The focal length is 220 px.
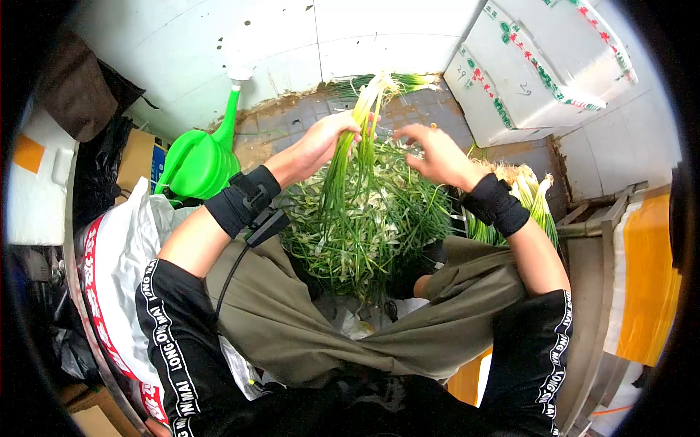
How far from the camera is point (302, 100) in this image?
0.838 metres

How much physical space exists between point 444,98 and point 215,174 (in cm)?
98.5

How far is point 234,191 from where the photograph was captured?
0.812 feet

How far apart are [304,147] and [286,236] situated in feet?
1.737

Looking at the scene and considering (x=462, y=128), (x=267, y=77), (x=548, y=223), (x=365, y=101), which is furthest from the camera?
(x=462, y=128)

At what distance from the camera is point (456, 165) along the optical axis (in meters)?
0.287

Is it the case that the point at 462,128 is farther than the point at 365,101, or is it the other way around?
the point at 462,128

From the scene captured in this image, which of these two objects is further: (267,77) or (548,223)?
(267,77)

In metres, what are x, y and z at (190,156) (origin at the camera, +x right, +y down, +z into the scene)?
(-0.491, -0.192, 0.555)

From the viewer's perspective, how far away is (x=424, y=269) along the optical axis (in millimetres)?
741

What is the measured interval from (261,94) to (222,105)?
161 millimetres

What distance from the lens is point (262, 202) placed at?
272 mm

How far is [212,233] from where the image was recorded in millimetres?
228

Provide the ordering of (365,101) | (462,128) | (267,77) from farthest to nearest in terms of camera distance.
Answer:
(462,128)
(267,77)
(365,101)

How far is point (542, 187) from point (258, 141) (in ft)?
3.482

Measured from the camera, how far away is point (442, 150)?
0.293 m

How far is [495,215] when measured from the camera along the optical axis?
263 mm

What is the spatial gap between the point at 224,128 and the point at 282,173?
1.806 ft

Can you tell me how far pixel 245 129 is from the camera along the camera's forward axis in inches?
31.71

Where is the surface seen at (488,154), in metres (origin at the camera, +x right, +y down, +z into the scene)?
(0.627, -0.280, 0.816)

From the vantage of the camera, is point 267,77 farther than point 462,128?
No

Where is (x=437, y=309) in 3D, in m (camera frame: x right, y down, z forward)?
(0.175, 0.177, 0.381)

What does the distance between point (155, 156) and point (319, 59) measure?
2.256ft
